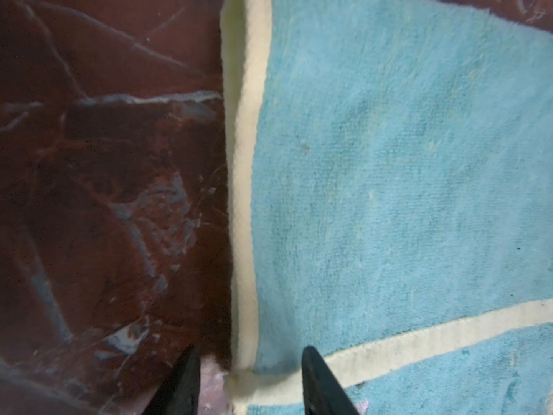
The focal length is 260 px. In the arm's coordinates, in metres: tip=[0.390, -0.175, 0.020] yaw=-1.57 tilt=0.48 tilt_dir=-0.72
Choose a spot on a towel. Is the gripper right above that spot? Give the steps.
Towel: pixel (423, 125)
Going straight down, the gripper lands at: (243, 353)
Offset right in the image ≈ 0.069 m
Offset up in the image ≈ 0.082 m
Image right, in the arm's axes = (cos(yaw), sin(yaw)) = (cos(-1.57), sin(-1.57)) = (0.001, -1.000)
Image up, in the arm's axes = (-sin(yaw), cos(yaw)) = (1.000, 0.001)
Move = offset right · image right + offset up · image up = 0.069 · (0.001, -1.000) + 0.082 · (1.000, 0.001) = (0.082, -0.069) m
Target = tip + move = (0.390, -0.175) + (0.082, -0.069) = (0.472, -0.244) m
Distance to move = √(0.082² + (-0.069)²) = 0.107 m
Lined up (within 0.02 m)? 0.107 ≥ 0.02, so no
